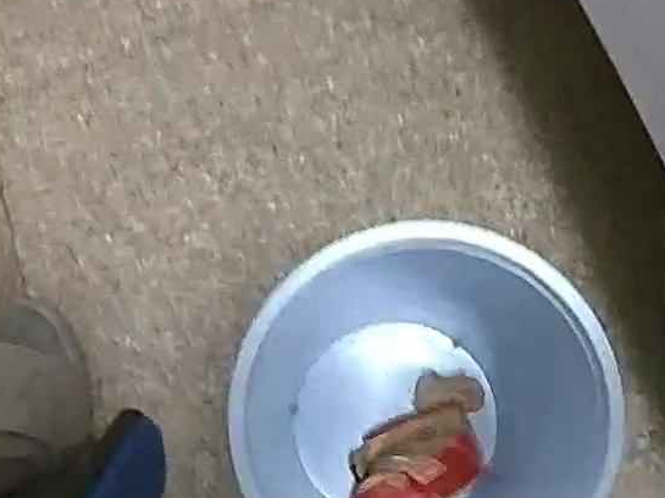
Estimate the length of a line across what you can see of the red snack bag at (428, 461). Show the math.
Actual size ≈ 9.5 cm
Edges: (387, 421), (462, 493)
Size in the image = sqrt((462 - 387)^2 + (493 - 421)^2) = 104 px
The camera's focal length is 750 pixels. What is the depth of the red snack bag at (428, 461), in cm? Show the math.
Distance = focal length * actual size / size in the image = 750 * 9.5 / 104 = 68.5 cm
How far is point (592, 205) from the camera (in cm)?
78.1
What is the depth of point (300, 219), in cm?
73.8
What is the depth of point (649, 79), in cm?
48.3
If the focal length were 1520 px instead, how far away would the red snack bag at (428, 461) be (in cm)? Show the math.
Distance = focal length * actual size / size in the image = 1520 * 9.5 / 104 = 138.8 cm
